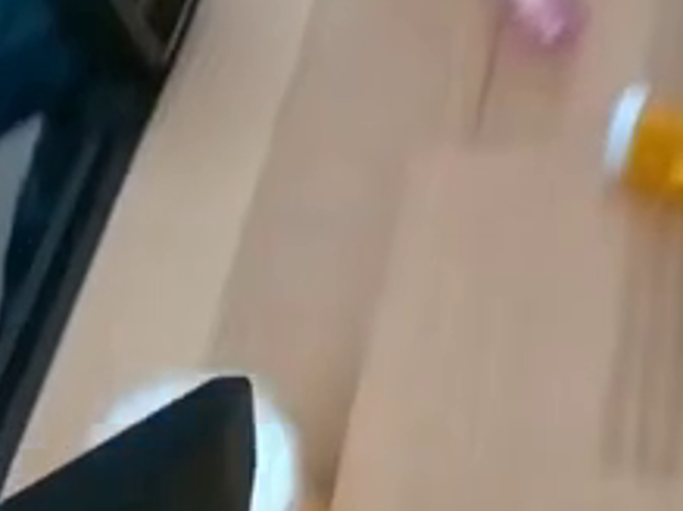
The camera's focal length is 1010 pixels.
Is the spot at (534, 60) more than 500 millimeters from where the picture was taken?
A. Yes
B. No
B
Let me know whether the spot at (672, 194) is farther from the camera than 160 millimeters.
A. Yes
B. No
A
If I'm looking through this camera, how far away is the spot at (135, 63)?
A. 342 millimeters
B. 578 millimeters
A
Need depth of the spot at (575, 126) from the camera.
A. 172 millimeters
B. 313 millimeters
B
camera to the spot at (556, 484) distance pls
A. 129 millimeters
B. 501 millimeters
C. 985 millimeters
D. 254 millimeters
D
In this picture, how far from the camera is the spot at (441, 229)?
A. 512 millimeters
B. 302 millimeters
B
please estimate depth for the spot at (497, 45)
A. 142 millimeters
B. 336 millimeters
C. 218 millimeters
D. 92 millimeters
B
